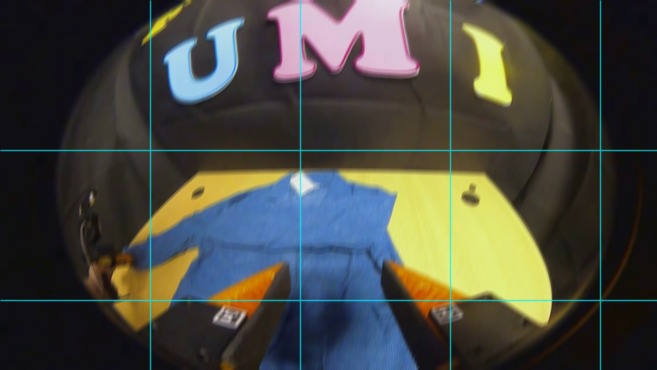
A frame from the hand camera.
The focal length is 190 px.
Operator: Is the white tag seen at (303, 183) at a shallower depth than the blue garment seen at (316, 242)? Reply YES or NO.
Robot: NO
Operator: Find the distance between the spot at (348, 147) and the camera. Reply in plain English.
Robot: 0.530 m from the camera.
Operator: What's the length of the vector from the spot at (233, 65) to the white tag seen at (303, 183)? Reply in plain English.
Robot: ~0.457 m
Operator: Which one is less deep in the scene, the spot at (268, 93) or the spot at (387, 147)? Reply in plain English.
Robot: The spot at (268, 93).
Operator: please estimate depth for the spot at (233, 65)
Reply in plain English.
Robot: I'd say 0.377 m.
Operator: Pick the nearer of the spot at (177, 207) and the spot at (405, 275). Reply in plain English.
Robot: The spot at (405, 275) is in front.
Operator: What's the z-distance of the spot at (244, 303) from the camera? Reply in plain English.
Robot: Maybe 0.079 m.
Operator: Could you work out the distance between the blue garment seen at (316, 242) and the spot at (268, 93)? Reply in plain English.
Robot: roughly 0.440 m
